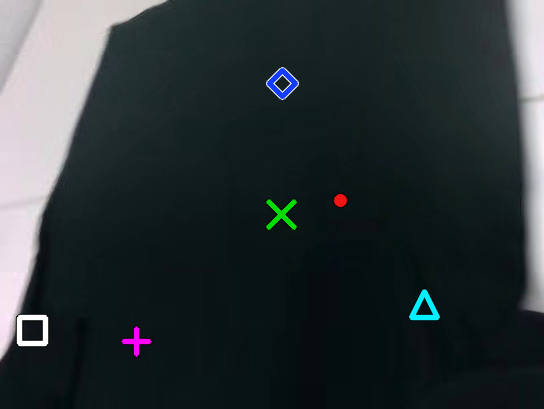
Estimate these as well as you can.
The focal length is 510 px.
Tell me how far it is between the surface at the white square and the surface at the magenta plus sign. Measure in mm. 149 mm
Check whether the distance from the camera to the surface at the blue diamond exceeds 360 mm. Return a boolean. True
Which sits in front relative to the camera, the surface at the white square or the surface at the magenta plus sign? The surface at the magenta plus sign
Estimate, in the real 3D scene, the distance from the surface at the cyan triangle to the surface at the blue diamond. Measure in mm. 254 mm
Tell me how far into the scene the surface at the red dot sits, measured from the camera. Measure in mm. 381 mm
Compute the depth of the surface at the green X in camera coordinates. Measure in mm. 408 mm
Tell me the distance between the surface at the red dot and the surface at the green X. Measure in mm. 52 mm
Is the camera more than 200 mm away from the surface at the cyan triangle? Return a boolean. True
